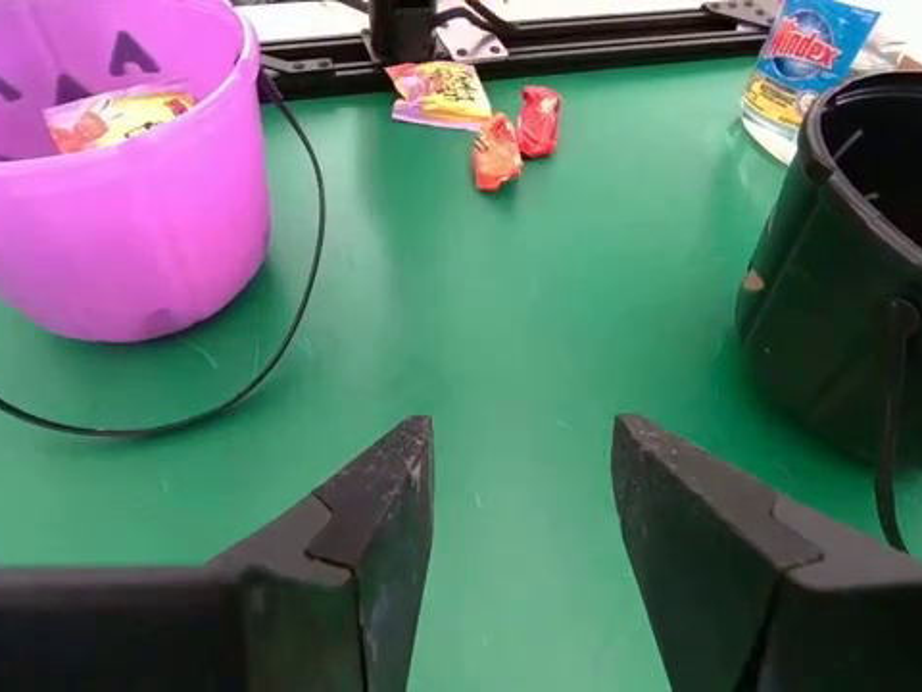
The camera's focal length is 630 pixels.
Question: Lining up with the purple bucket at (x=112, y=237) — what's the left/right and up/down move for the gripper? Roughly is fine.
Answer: Translate 16cm to the left and 0cm up.

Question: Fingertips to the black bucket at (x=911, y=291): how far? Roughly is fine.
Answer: Distance is 20cm.

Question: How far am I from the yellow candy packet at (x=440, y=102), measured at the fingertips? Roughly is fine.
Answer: Roughly 44cm.

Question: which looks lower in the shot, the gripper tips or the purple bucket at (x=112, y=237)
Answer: In the shot, the gripper tips appear lower than the purple bucket at (x=112, y=237).

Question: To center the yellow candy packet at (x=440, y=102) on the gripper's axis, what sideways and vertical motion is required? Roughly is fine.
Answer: Shift 3cm to the left and 6cm up.

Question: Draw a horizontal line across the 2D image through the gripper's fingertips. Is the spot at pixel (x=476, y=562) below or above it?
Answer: In the 2D image, the spot at pixel (x=476, y=562) is below the gripper's fingertips.

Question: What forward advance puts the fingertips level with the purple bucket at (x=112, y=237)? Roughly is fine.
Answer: 17cm or so.

